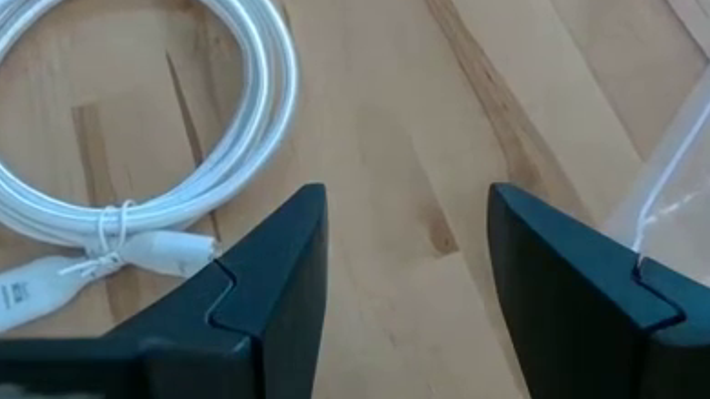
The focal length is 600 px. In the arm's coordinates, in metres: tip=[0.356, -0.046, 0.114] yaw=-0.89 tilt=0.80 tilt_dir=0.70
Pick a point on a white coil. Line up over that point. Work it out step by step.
White coil: at (113, 81)
Spot straight below the gripper: (399, 308)
Offset right in the image ≈ -0.121 m
Offset up in the image ≈ 0.092 m
Image right, in the arm's axes = (cos(yaw), sin(yaw)) = (cos(-0.89), sin(-0.89)) = (0.629, -0.777)
Image up, in the arm's axes = (-sin(yaw), cos(yaw)) = (0.777, 0.629)
Move = offset right × image right + offset up × image up = -0.121 × (0.629, -0.777) + 0.092 × (0.777, 0.629) = (-0.005, 0.152) m
Target = tip + move = (0.356, -0.046) + (-0.005, 0.152) = (0.351, 0.106) m
Length of the move = √((-0.005)² + 0.152²) = 0.152 m
Already lined up (within 0.02 m)? 0.152 ≥ 0.02, so no
